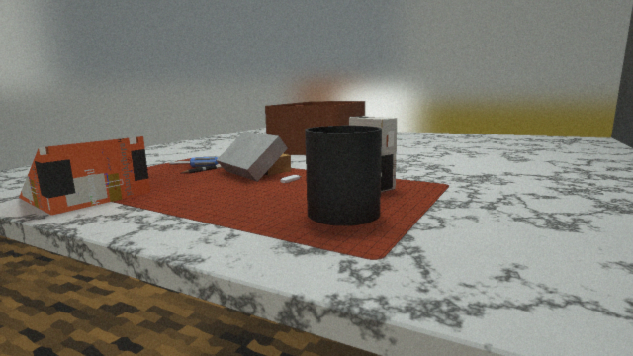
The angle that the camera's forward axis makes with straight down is 77 degrees.
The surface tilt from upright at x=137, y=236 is 90 degrees.
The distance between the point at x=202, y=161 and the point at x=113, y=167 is 0.227 metres.
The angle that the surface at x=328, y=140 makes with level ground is 90 degrees.
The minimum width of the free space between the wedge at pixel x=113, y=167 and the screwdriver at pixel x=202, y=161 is 0.118 metres.
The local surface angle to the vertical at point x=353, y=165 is 0 degrees.
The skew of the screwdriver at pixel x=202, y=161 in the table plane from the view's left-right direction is 5 degrees.
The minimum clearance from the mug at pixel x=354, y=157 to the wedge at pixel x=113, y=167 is 0.262 metres.
